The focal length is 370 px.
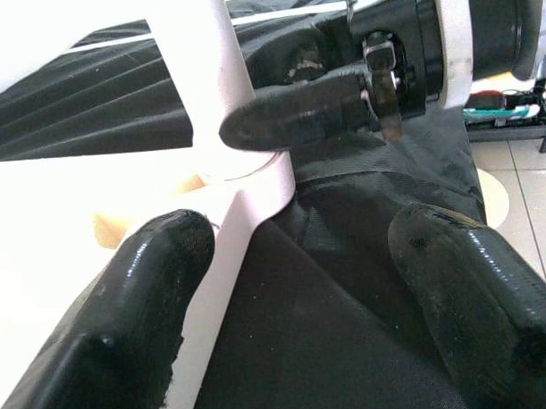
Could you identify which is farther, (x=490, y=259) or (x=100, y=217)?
(x=100, y=217)

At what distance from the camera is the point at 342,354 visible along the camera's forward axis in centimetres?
16.6

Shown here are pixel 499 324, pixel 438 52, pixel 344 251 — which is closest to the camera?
pixel 499 324

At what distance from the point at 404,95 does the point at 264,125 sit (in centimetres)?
6.2

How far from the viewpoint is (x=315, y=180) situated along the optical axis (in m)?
0.263

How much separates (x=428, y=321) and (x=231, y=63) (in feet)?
0.494

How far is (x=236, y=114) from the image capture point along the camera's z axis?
184 mm

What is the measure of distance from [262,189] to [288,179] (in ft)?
0.072

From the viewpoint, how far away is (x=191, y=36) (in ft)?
0.563

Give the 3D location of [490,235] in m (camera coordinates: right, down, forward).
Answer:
(0.042, 0.006, 0.069)

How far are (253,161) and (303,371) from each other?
0.115 m

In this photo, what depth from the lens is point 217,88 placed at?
186mm

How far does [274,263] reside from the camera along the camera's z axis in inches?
8.47

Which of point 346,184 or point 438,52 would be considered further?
point 346,184

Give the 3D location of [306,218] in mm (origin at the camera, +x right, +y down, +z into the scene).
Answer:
(21, 9, 237)

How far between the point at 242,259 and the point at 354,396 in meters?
0.095

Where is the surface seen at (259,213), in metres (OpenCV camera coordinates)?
(-0.009, 0.006, 0.233)

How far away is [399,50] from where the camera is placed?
0.145 metres

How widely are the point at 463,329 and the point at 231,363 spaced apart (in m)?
0.133

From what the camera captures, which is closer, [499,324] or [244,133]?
[499,324]

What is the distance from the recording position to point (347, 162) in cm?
27.0

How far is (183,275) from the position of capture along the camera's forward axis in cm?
7.8

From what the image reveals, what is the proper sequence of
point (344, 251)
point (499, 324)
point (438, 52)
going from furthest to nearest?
point (344, 251)
point (438, 52)
point (499, 324)
